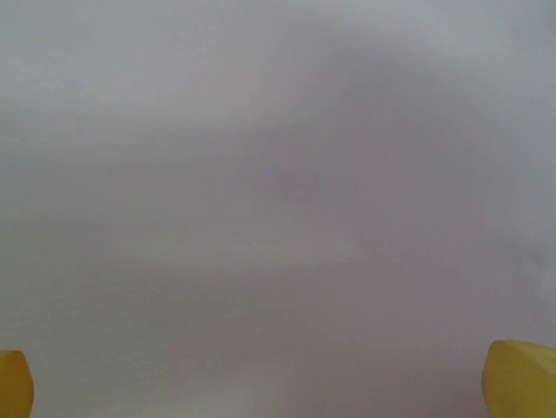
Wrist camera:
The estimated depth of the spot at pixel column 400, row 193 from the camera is 9.8 in.
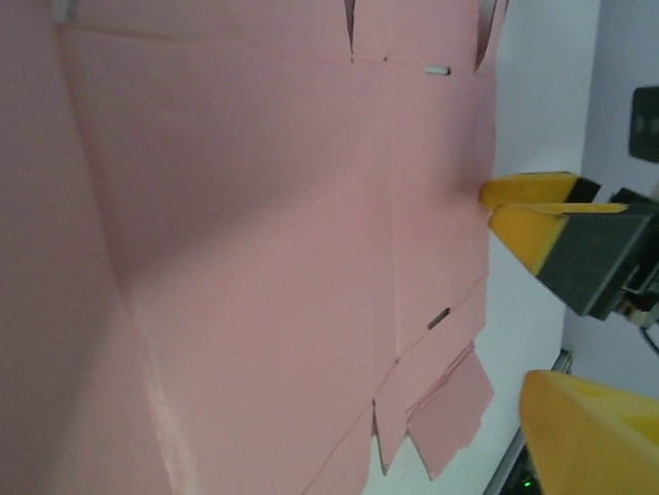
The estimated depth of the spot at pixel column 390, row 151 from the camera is 7.6 in.
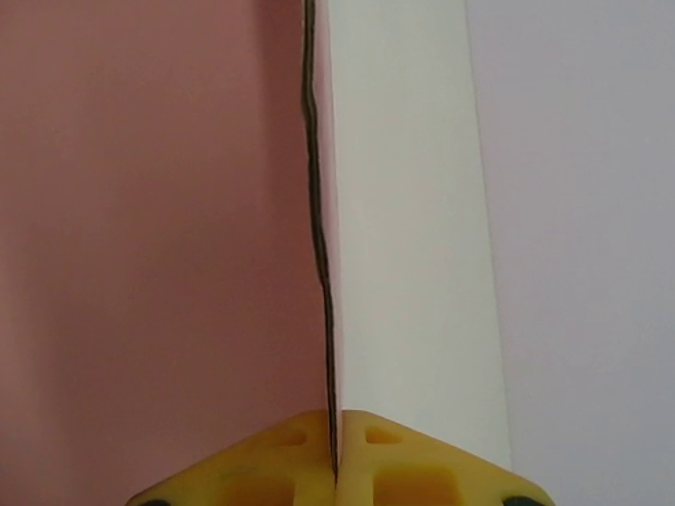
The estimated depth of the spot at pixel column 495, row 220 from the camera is 18.2 in.
